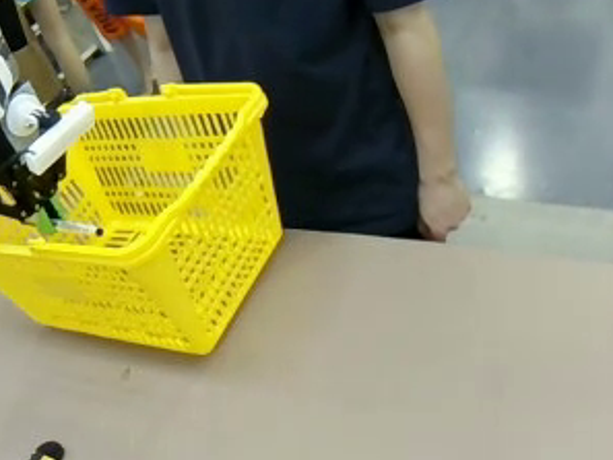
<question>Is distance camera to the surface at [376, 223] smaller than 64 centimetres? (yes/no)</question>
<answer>no</answer>
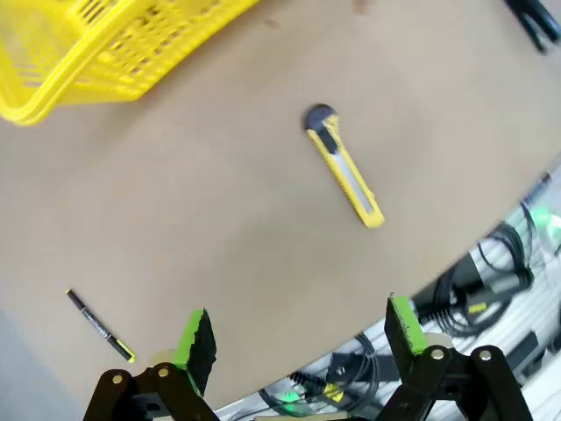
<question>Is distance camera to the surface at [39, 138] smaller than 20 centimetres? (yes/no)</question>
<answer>no</answer>
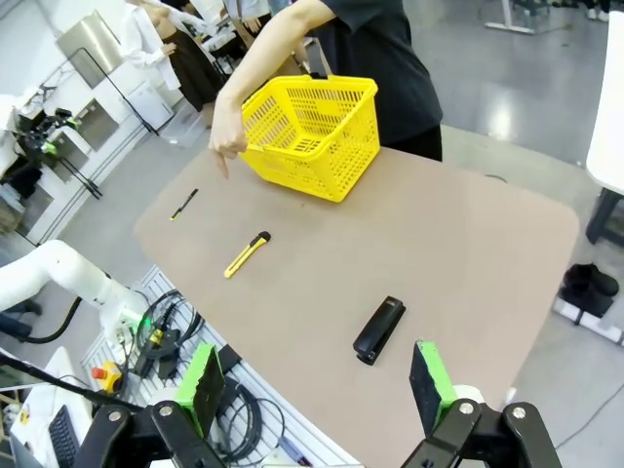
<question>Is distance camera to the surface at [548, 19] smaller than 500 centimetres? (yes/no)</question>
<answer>yes</answer>
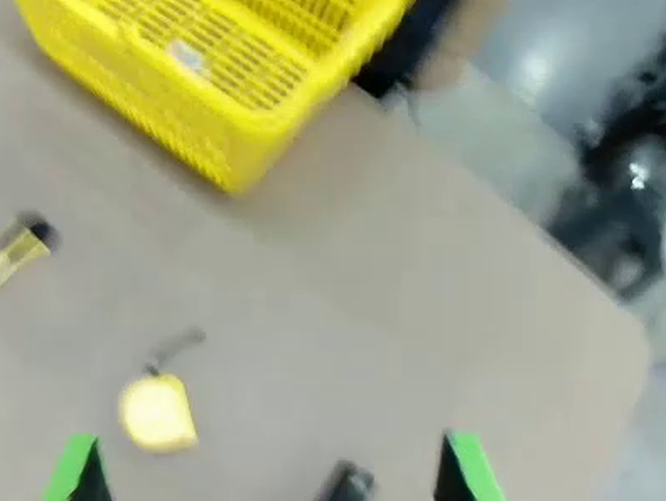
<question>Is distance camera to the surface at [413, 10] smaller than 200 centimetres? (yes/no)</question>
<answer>yes</answer>
